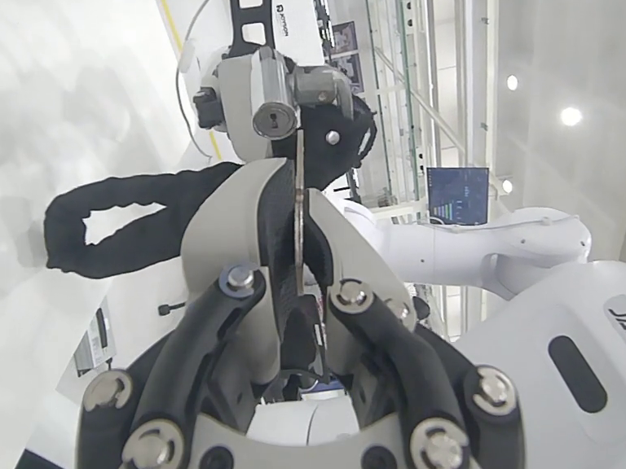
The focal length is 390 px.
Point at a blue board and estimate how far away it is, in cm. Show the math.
Location: (459, 191)
Endpoints: (428, 195), (488, 195)
Size in the image = 488 − 428 = 60 px
Real size ≈ 56.8 cm
Distance from the camera = focal length × real size / size in the image = 390 × 56.8 / 60 = 369.2 cm
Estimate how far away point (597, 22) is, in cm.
347.5
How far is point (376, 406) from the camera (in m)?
0.078
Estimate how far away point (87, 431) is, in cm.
6.5
